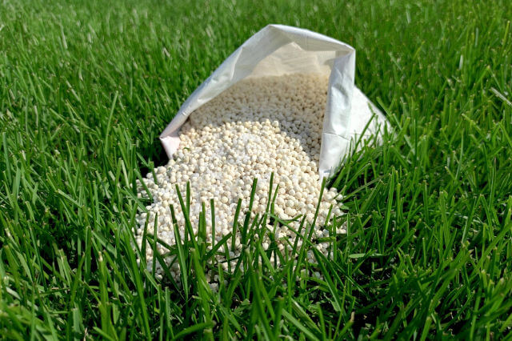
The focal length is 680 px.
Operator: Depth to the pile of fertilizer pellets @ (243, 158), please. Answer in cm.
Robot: 39.9 cm.
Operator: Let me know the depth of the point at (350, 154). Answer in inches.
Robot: 16.0 in.
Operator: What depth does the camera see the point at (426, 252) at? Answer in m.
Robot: 0.336 m.
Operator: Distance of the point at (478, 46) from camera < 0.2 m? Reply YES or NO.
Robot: NO.
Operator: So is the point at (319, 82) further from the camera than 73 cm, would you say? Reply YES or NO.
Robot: NO.
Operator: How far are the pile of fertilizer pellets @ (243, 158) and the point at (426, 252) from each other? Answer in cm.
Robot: 12.1 cm.
